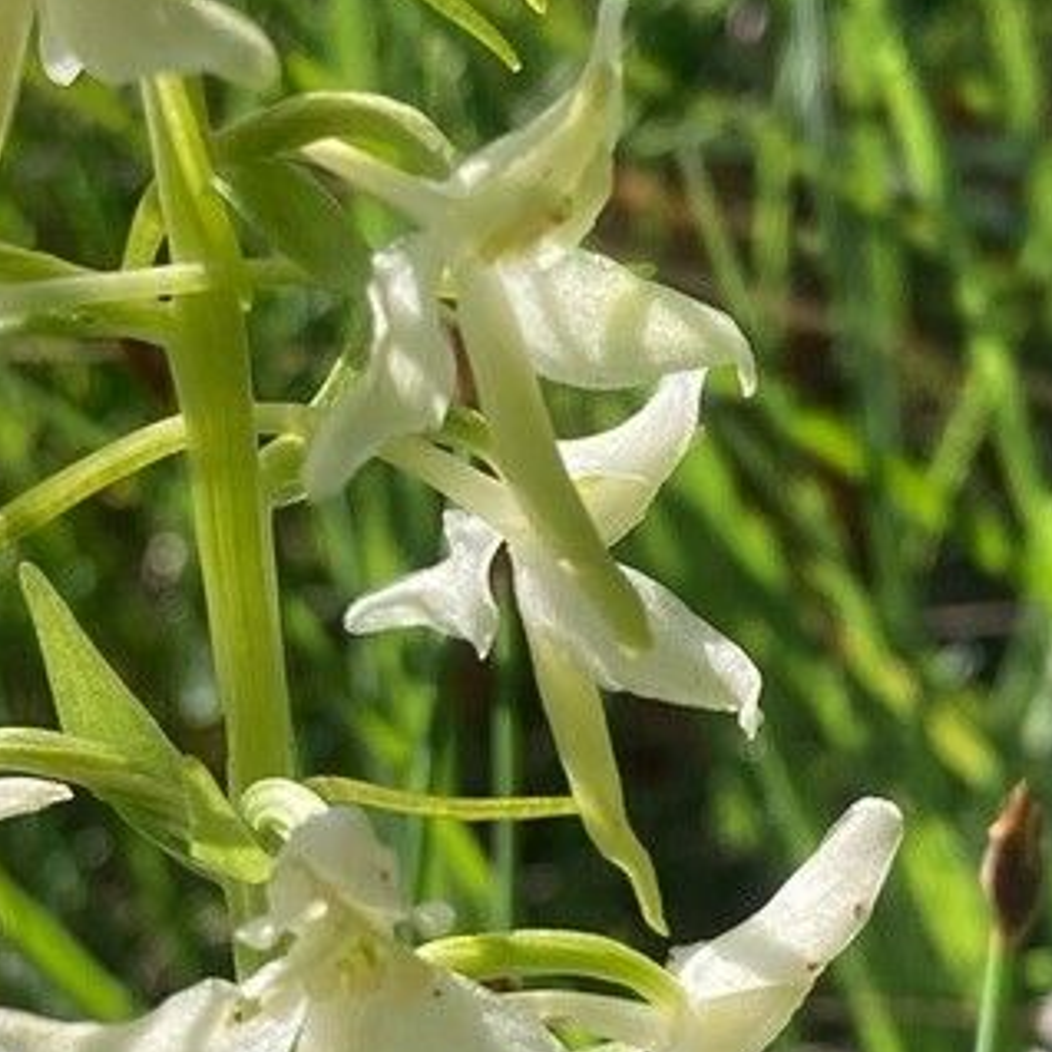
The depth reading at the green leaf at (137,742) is 5 inches.
